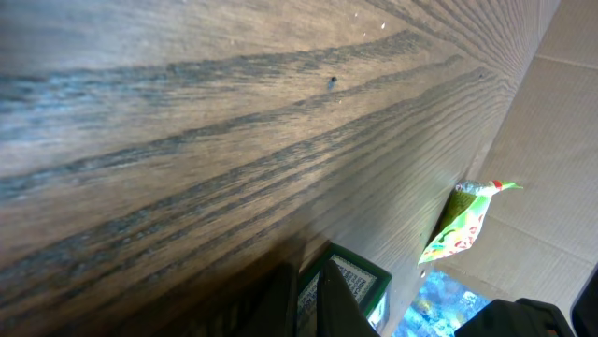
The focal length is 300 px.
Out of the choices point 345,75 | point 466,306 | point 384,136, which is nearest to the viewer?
point 345,75

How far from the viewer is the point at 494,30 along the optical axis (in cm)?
20.6

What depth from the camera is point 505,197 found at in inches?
29.45

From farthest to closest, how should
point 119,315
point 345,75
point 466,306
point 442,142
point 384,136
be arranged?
point 466,306
point 442,142
point 384,136
point 345,75
point 119,315

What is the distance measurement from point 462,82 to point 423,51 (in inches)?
3.79

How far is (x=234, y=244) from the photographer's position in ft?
0.226

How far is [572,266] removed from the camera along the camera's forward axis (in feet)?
2.290

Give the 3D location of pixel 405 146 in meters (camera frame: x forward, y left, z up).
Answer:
(0.145, -0.050, 0.011)

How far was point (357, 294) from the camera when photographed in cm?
10.1

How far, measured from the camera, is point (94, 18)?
0.032m

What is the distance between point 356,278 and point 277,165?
0.058 metres

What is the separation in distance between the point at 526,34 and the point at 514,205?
0.514 m

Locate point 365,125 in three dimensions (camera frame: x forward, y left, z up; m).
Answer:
(0.100, -0.022, 0.014)

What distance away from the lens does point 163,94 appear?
0.137ft

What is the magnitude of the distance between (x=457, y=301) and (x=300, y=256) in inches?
37.60

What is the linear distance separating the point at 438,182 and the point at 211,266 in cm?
25.8

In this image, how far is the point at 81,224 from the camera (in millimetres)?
40

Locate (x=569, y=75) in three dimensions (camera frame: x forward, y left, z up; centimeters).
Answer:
(65.2, -58.5, 20.4)

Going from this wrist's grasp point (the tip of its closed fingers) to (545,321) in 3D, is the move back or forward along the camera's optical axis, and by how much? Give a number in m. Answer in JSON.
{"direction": "forward", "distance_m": 0.023}

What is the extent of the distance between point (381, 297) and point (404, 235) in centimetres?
15.9

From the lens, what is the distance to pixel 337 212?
0.111m

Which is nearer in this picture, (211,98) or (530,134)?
(211,98)

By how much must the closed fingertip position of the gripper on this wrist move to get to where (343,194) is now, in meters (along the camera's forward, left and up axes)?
(0.012, -0.016, 0.025)

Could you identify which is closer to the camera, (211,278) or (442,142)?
(211,278)

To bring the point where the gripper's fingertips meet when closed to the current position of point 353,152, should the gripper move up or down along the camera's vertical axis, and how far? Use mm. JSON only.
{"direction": "up", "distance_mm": 39}

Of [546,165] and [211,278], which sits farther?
[546,165]

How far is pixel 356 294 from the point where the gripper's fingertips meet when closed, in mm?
22
